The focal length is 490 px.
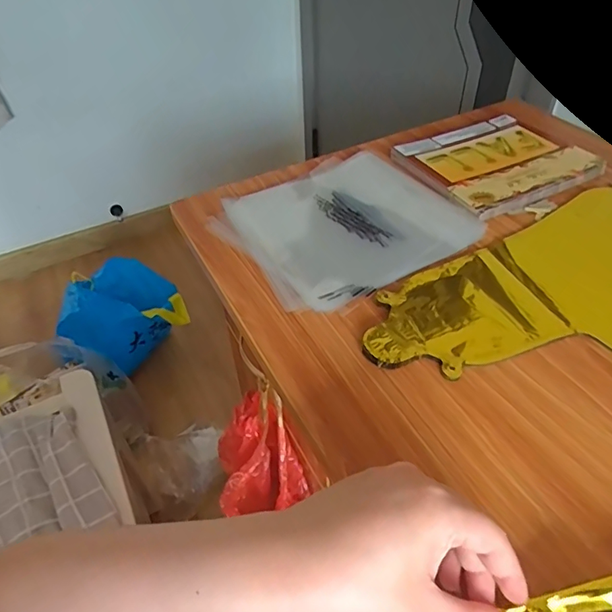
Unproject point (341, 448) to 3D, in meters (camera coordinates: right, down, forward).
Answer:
(0.025, 0.099, 0.339)

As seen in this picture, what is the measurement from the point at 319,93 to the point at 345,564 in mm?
1588

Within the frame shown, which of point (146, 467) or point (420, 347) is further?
point (146, 467)

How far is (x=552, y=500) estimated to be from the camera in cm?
31.1

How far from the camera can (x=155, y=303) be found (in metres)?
1.297

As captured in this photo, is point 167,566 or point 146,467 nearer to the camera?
point 167,566

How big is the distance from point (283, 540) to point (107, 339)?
1.168 meters

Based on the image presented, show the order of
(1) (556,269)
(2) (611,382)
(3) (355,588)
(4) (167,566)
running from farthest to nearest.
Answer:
(1) (556,269)
(2) (611,382)
(4) (167,566)
(3) (355,588)

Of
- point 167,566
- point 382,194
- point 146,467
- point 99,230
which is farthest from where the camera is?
point 99,230

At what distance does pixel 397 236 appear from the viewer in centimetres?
50.0

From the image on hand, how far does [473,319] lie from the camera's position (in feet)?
1.378

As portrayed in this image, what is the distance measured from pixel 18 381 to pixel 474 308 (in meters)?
1.205

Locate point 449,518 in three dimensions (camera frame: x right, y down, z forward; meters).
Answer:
(0.071, 0.105, 0.240)

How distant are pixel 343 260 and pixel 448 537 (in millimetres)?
283

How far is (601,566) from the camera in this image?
0.283 m

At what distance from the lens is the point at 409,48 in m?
1.453

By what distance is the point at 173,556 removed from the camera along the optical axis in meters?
0.269

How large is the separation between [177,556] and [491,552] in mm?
168

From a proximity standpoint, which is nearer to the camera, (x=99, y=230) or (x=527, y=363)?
(x=527, y=363)

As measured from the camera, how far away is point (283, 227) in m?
0.514

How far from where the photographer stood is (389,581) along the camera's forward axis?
0.780ft

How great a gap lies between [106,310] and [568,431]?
1188 mm

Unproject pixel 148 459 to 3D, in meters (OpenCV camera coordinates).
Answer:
(-0.354, 0.344, 1.086)
